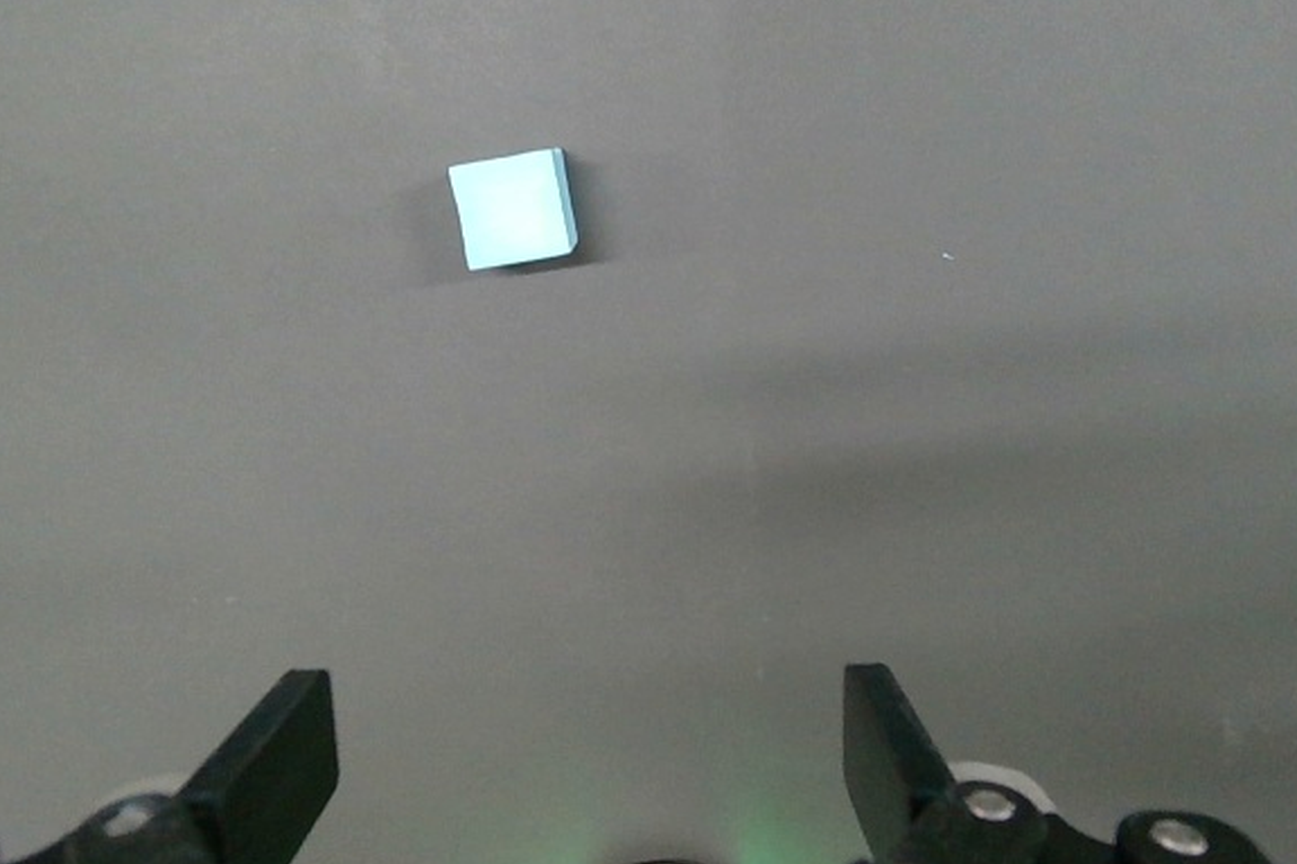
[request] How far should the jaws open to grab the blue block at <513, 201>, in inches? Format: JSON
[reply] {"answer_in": 2.5}
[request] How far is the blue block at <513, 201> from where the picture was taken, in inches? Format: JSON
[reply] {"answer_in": 19.5}
